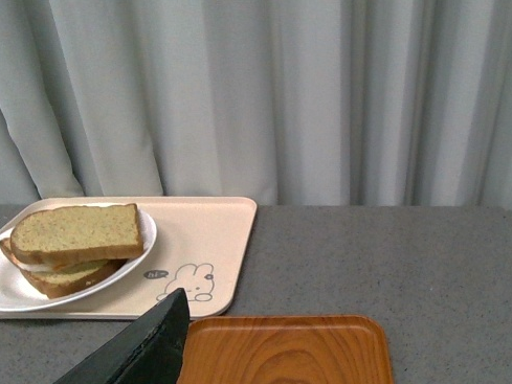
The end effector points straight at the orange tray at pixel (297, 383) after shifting 3 cm left and 28 cm down.
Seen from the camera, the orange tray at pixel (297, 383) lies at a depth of 40 cm.
